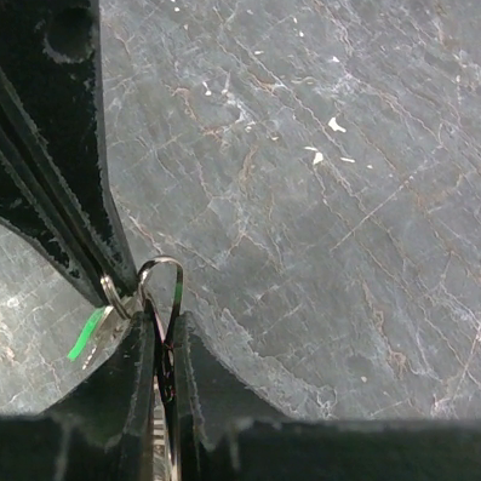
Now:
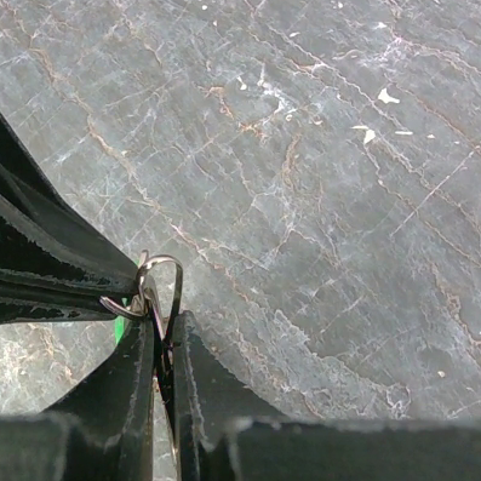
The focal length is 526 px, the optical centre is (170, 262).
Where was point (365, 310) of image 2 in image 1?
[303, 317]
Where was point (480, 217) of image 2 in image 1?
[404, 244]
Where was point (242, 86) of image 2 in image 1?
[207, 92]
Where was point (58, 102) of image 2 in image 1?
hidden
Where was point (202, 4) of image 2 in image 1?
[175, 6]
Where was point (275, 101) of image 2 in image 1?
[237, 111]
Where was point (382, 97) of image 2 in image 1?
[331, 124]
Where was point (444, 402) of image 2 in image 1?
[364, 405]
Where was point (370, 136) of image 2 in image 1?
[318, 158]
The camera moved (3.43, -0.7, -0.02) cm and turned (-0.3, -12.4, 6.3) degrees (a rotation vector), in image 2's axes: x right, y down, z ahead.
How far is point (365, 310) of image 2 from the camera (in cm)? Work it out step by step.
Same point in image 1: (303, 317)
Lens distortion: small
Without the rotation = (303, 317) rotated by (0.3, 12.4, -6.3) degrees = (439, 296)
Disparity in x = 439 - 365 = 74 px
Pixels from centre = 439 - 170 = 269 px
Depth = (focal length * move right - pixels from centre * move ahead) / disparity = (526 * 3.43 - 269 * (-0.02)) / 74 = (1804.18 - (-5.38)) / 74 = 1809.56 / 74 = 24.5 cm
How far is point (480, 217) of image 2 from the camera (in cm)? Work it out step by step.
Same point in image 1: (404, 244)
Lens distortion: small
Without the rotation = (404, 244) rotated by (0.3, 12.4, -6.3) degrees = (553, 203)
Disparity in x = 553 - 480 = 73 px
Pixels from centre = 553 - 170 = 383 px
Depth = (focal length * move right - pixels from centre * move ahead) / disparity = (526 * 3.43 - 383 * (-0.02)) / 73 = (1804.18 - (-7.66)) / 73 = 1811.84 / 73 = 24.8 cm
